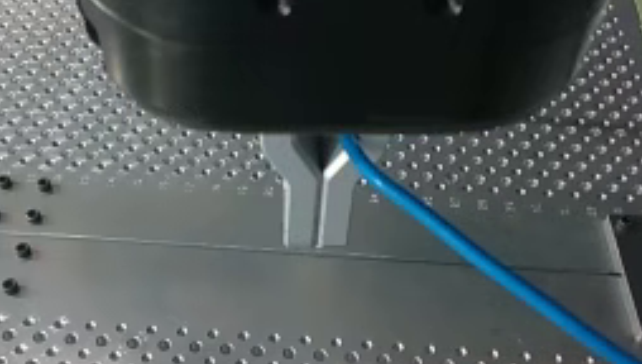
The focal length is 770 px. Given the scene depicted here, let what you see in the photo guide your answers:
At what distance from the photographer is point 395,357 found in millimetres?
492

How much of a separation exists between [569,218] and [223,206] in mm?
255

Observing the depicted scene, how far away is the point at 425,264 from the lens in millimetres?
543

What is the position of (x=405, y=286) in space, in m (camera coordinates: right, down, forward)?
(0.058, 0.072, 0.530)

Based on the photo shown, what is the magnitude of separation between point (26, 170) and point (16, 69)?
0.120m

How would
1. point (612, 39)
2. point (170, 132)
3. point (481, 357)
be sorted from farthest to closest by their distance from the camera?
1. point (612, 39)
2. point (170, 132)
3. point (481, 357)

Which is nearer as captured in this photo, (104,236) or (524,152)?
(104,236)

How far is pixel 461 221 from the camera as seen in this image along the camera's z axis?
57.1 cm

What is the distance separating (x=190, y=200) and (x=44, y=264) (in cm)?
11.3

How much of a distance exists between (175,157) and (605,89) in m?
0.371

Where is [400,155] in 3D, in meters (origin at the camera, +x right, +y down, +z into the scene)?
(0.062, -0.021, 0.611)

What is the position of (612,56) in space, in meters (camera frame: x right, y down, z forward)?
(0.259, -0.112, 0.711)

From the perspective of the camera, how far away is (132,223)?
0.544 m

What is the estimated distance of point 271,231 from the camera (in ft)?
1.806

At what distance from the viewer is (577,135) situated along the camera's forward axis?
64.2 centimetres

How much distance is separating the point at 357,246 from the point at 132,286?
16.0 centimetres

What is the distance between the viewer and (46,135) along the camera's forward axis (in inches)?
23.44

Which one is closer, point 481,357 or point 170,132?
point 481,357

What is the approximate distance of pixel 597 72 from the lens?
69.5cm

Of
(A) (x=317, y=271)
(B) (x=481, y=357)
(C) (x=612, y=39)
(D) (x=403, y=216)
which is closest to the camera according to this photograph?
(B) (x=481, y=357)

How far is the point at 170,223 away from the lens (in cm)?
54.7

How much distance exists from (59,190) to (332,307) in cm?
22.1
